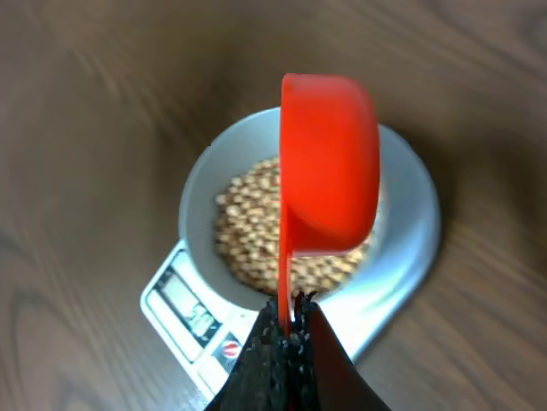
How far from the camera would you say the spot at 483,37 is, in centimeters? 27.9
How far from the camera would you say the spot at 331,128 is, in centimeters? 10.4
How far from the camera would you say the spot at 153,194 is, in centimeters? 35.0
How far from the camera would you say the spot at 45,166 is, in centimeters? 42.1
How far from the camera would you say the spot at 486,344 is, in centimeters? 22.1
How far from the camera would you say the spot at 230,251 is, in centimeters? 23.3
